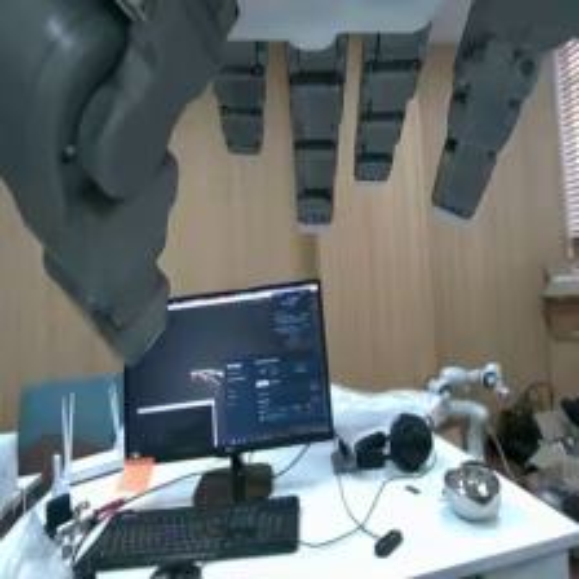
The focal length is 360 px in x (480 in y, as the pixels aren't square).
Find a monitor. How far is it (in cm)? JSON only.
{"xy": [231, 373], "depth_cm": 96.2}
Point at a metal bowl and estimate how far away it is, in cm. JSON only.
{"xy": [474, 492], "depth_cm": 73.1}
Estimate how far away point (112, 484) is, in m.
1.06
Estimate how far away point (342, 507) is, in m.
0.81
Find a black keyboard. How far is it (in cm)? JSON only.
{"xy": [130, 538], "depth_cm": 76.3}
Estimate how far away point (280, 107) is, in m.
2.88
